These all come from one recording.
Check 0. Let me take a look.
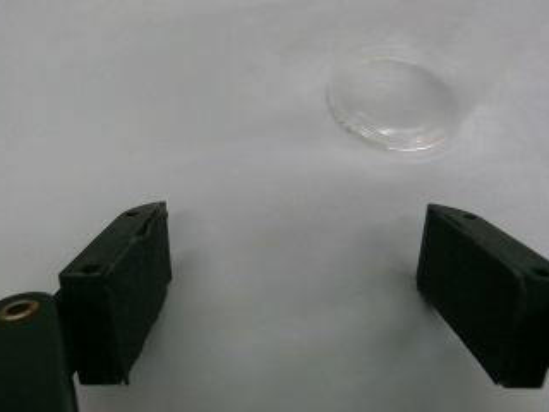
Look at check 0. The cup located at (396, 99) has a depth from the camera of 142 millimeters.
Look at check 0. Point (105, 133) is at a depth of 131 millimeters.
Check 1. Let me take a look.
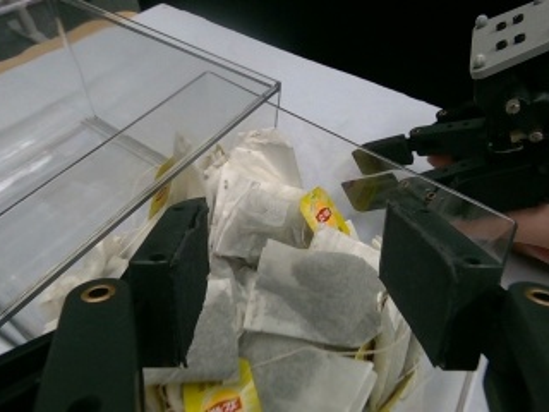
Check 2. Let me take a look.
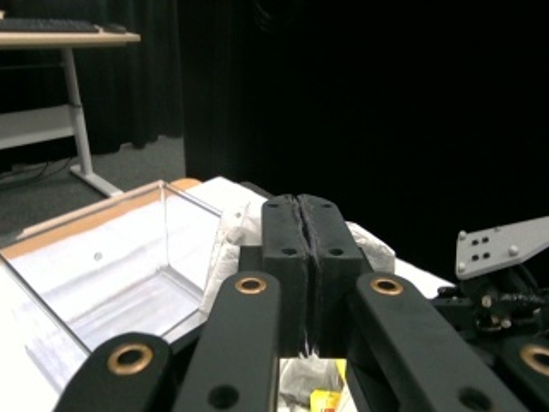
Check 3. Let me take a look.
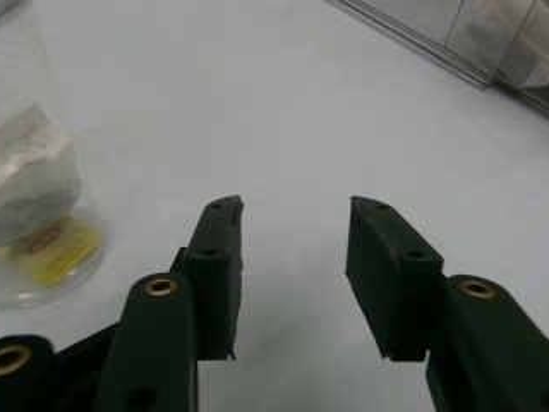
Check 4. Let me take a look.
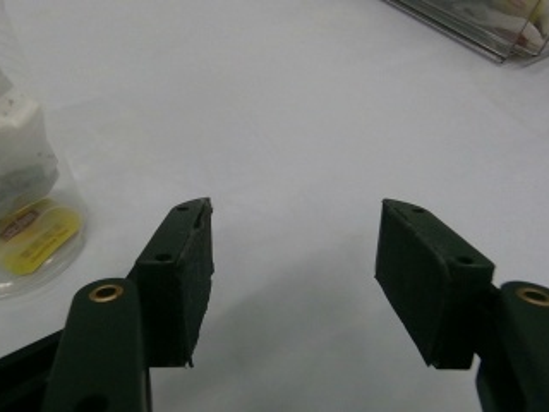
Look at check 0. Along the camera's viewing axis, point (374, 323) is 101 millimeters out.
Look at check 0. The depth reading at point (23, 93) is 140 millimeters.
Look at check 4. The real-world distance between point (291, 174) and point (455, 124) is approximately 89 millimeters.
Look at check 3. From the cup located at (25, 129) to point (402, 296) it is 108 millimeters.
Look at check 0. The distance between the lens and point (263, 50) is 155 millimeters.
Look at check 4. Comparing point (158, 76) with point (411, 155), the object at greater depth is point (158, 76).
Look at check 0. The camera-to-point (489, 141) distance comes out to 133 millimeters.
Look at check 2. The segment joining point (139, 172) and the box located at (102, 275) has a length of 1780 millimeters.
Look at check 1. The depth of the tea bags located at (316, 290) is 154 millimeters.
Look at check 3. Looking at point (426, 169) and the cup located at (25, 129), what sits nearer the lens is the cup located at (25, 129).
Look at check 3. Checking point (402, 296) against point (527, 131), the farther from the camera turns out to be point (527, 131).
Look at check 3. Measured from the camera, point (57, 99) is 212 millimeters away.
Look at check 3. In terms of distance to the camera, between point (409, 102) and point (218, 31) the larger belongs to point (218, 31).
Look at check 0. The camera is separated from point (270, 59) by 152 millimeters.
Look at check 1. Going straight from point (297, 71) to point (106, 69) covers 204 millimeters.
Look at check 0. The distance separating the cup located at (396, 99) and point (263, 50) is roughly 58 millimeters.
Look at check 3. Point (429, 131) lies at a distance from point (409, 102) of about 28 millimeters.
